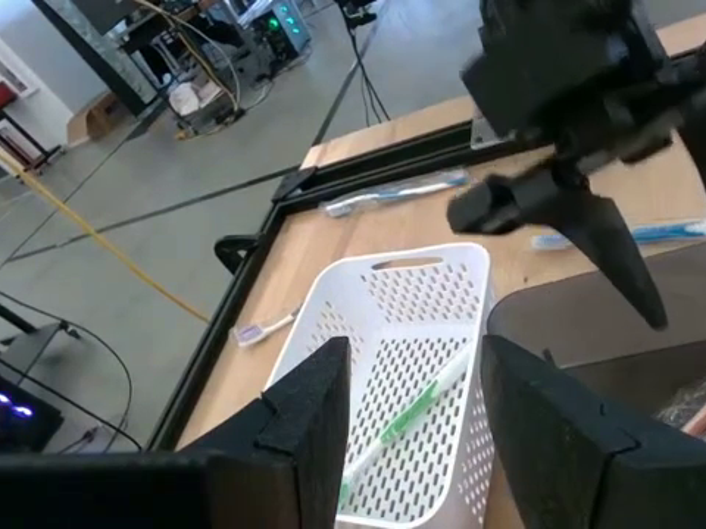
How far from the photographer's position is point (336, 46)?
410.9cm

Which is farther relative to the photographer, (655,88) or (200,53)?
(200,53)

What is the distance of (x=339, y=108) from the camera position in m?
3.142

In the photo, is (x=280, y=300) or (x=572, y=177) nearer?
(x=572, y=177)

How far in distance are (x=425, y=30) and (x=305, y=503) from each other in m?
3.652

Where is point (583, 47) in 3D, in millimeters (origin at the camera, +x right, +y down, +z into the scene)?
(77, -72, 156)

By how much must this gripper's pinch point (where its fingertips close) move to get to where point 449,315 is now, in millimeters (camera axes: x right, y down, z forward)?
(64, 21, 274)

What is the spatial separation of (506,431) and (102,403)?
7.818 feet

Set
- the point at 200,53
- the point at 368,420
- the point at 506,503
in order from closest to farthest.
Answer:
the point at 506,503 → the point at 368,420 → the point at 200,53

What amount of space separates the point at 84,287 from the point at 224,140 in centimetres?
151.0

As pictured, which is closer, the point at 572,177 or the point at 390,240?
the point at 572,177

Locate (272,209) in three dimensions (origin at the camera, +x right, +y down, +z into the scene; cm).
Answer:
(-11.0, -7.6, 66.1)

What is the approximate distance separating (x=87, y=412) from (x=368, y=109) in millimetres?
2154

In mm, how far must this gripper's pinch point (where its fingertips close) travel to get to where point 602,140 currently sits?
148

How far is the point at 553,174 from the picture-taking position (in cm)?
21.6

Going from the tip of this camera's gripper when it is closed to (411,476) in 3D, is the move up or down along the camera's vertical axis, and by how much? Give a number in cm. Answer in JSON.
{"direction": "down", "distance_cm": 12.4}

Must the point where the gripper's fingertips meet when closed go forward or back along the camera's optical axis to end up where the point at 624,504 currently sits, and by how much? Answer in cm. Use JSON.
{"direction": "back", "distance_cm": 5.5}

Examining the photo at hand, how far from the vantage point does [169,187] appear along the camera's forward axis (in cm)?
367.5

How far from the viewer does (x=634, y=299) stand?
20.3 cm

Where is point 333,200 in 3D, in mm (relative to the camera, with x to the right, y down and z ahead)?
(-25, -83, 625)

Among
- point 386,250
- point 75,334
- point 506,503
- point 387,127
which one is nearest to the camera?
point 506,503

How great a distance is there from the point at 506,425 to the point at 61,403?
8.785 feet

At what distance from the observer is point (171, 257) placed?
2800 mm

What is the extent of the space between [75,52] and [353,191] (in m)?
6.284

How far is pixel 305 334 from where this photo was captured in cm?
36.1

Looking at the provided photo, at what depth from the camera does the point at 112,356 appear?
92.46 inches

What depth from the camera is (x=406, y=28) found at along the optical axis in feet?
11.424
